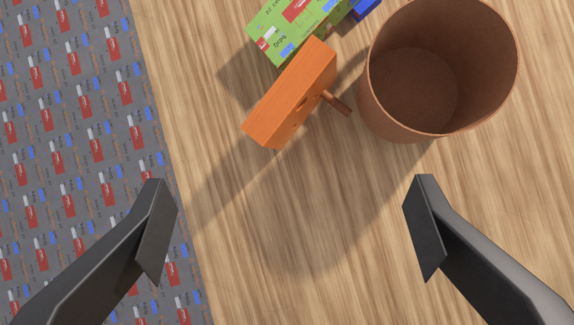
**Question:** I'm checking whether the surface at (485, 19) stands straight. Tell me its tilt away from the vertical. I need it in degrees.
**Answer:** About 0°.

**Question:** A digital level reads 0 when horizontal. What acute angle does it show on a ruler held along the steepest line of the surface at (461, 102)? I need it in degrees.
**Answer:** About 90°.

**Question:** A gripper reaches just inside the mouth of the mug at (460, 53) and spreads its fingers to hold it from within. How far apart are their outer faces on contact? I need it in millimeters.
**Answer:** About 94 mm.

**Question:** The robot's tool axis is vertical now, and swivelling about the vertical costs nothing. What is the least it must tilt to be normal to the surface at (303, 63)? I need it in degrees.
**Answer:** About 0°.

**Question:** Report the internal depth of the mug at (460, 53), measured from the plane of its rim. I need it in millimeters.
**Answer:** About 103 mm.

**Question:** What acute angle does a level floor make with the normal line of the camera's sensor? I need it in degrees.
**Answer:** About 81°.

